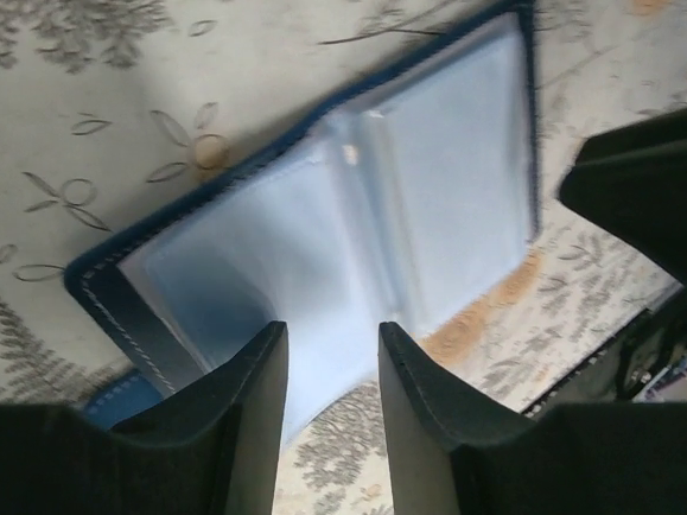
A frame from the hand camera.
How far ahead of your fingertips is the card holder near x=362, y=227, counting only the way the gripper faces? 2.9 cm
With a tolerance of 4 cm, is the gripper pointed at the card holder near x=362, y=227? yes
